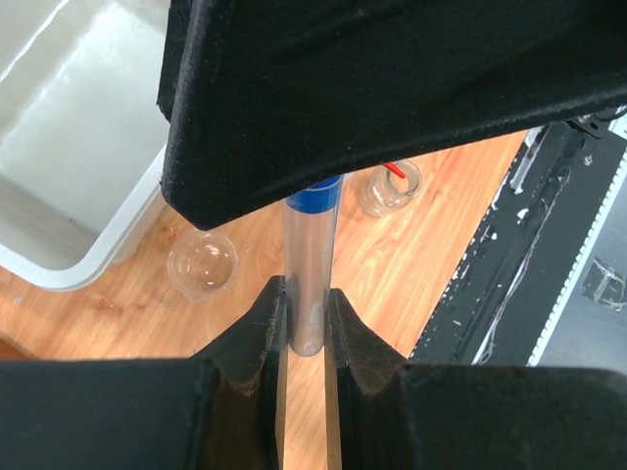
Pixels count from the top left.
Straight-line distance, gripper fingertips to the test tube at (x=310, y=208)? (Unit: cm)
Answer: The fingertips are 6.5 centimeters from the test tube at (x=310, y=208).
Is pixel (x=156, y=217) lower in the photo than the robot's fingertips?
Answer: No.
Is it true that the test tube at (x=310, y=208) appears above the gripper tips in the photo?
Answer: Yes.
